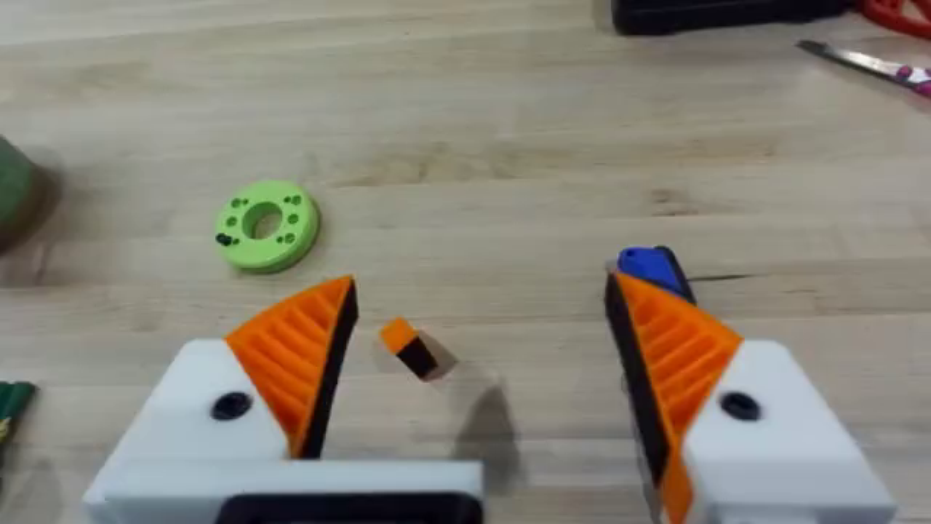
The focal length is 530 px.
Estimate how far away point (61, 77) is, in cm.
61.0
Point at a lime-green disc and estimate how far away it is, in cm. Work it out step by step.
Position in the image: (264, 252)
Opposite edges: (231, 263), (303, 191)
Size in the image = sqrt((303 - 231)^2 + (263 - 191)^2) = 102 px
Real size ≈ 8.8 cm
Distance from the camera = focal length * real size / size in the image = 530 * 8.8 / 102 = 45.7 cm
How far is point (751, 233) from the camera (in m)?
0.44
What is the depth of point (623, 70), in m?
0.52
